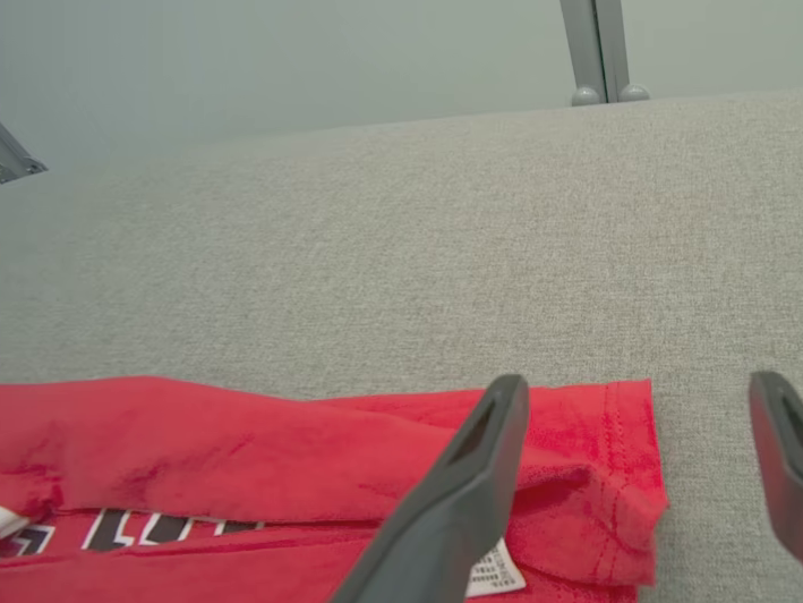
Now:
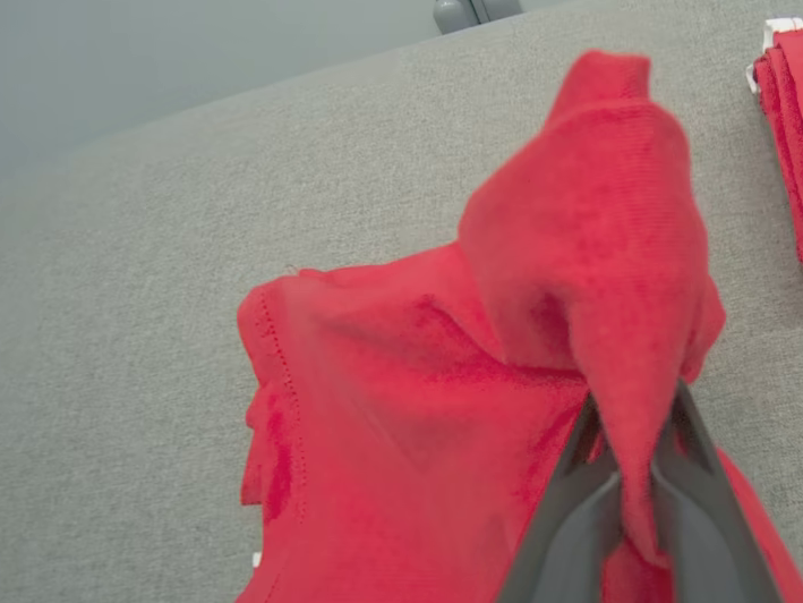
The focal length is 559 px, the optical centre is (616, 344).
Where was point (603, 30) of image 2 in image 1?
[766, 114]
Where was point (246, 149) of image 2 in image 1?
[422, 157]
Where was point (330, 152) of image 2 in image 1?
[505, 170]
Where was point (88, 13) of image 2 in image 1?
[271, 41]
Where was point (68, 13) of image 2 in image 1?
[253, 37]
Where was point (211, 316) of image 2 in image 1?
[377, 283]
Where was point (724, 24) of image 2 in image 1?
out of view
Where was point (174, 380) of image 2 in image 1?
[333, 331]
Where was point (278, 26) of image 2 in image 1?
[431, 85]
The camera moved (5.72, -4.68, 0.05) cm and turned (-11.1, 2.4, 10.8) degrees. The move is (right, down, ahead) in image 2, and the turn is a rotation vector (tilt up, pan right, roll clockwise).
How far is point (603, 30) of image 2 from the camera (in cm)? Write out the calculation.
In image 1: (766, 114)
Lens distortion: small
With the camera's turn undone = (766, 114) rotated by (11.1, -2.4, -10.8) degrees = (696, -48)
Disparity in x = 696 - 603 = 93 px
Pixels from centre = 696 - 616 = 80 px
Depth = (focal length × move right - pixels from centre × move ahead) / disparity = (559 × 5.72 - 80 × 0.05) / 93 = (3197.48 - 4) / 93 = 3193.48 / 93 = 34.3 cm
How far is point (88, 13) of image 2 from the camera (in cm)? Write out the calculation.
In image 1: (271, 41)
Lens distortion: too large to triangulate
Estimated depth ≈ 63.5 cm
